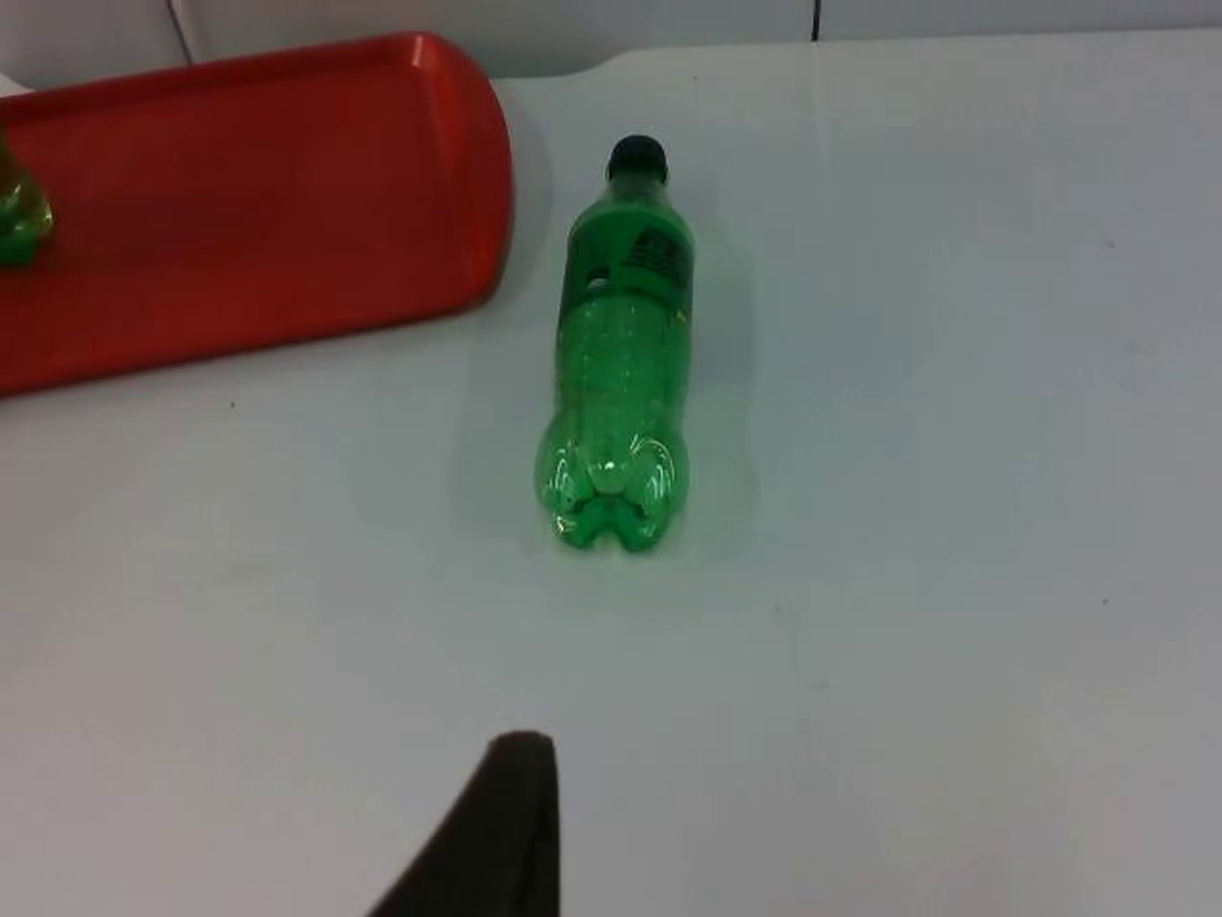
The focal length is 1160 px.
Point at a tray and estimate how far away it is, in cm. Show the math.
Position in the image: (316, 191)
Edges: (55, 237), (508, 158)
Apparent span = √((508 - 55)² + (237 - 158)²) = 460 px
True span ≈ 25.1 cm
Depth = focal length × true span / apparent span = 1160 × 25.1 / 460 = 63.3 cm
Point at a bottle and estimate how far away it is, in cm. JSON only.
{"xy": [613, 453], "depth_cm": 45.4}
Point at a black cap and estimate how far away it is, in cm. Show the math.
Position in the image: (638, 153)
Edges: (612, 156), (665, 160)
Apparent span = √((665 - 612)² + (160 - 156)²) = 53 px
True span ≈ 2.7 cm
Depth = focal length × true span / apparent span = 1160 × 2.7 / 53 = 59.1 cm
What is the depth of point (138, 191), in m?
0.662
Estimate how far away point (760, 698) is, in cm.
43.8
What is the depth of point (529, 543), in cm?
49.1
